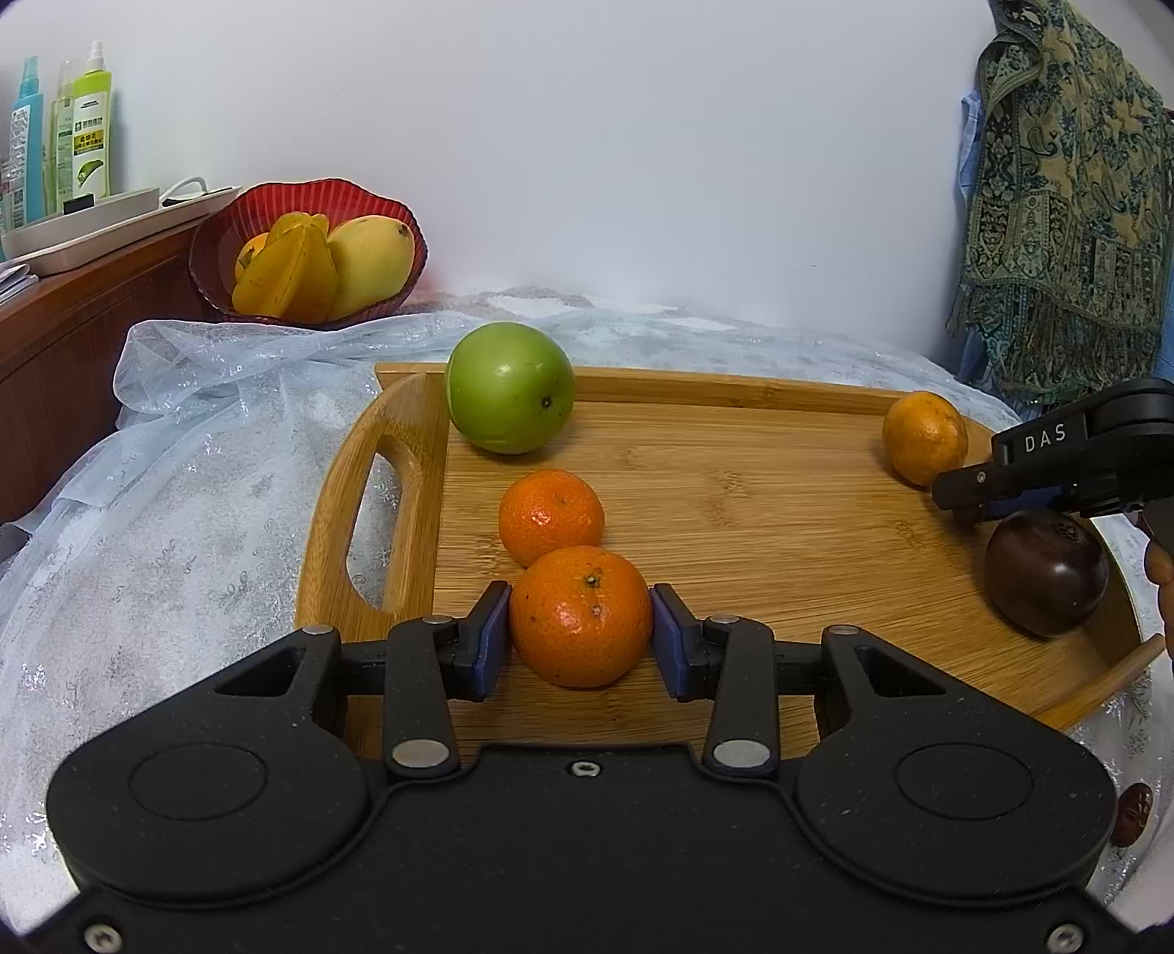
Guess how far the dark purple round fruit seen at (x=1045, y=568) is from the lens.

I'd say 0.162 meters.

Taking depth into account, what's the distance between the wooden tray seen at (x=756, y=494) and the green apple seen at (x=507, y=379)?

It's about 0.125 meters.

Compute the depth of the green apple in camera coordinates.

Somewhere near 0.220 meters.

